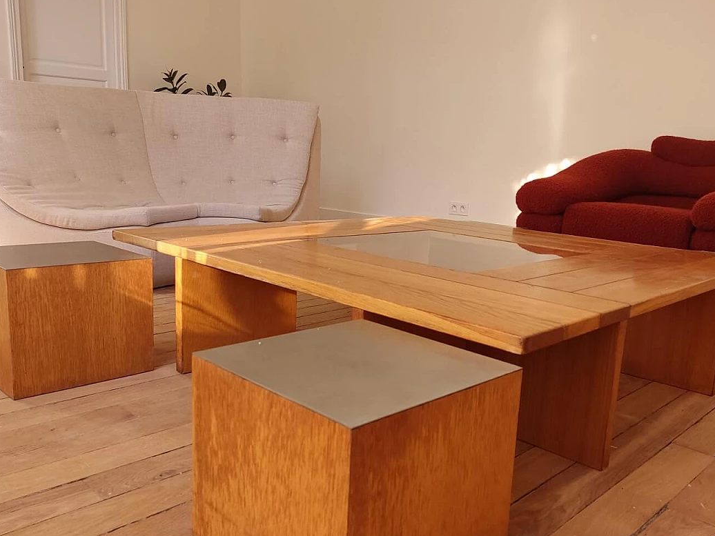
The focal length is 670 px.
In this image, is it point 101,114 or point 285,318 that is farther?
point 101,114

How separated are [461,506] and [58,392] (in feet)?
3.85

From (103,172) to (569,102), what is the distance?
2.55 metres

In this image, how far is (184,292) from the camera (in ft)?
5.94

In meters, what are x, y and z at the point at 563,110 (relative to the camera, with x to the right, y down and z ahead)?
(1.20, -0.91, 3.90)

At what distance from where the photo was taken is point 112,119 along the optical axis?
10.6 feet

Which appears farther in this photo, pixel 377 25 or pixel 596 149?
pixel 377 25

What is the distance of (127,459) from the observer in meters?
1.34

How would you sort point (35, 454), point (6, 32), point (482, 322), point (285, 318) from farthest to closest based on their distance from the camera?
point (6, 32)
point (285, 318)
point (35, 454)
point (482, 322)

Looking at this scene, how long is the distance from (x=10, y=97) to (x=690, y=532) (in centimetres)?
297

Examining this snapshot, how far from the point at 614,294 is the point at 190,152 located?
261cm

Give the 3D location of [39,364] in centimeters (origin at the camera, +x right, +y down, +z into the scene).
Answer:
(-78, 24, 166)

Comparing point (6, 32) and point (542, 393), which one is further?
point (6, 32)

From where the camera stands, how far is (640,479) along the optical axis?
1321 mm

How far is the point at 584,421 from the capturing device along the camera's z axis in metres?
1.38

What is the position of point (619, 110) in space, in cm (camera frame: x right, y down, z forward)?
(144, -87, 369)

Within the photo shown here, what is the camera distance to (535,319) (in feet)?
3.40

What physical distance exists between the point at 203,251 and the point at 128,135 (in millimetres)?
1948

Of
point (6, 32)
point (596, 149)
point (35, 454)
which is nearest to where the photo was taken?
point (35, 454)

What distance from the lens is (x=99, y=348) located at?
1.76 meters

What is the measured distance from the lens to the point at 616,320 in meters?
1.13

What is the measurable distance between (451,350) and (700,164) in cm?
256

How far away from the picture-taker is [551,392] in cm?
143
